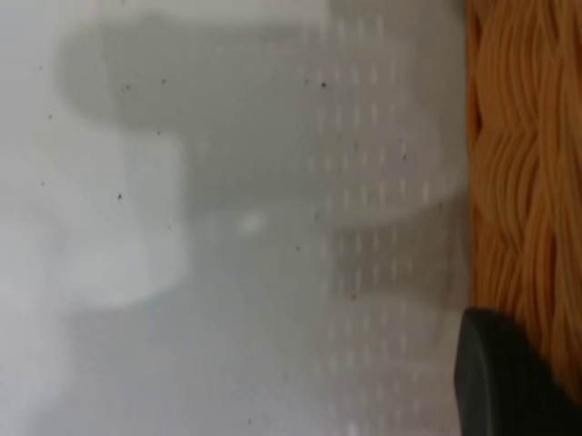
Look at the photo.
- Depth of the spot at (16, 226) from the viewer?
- 16.1 centimetres or so.
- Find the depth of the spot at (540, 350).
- 10.7 centimetres, roughly.
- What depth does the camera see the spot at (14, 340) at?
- It's about 16.6 centimetres away.
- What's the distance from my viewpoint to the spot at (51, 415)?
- Depth: 17.0 centimetres.
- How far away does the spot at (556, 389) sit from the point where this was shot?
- Depth: 9.4 centimetres.
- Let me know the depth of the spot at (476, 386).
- Depth: 10.8 centimetres.
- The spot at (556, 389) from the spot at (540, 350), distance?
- ~1.4 centimetres
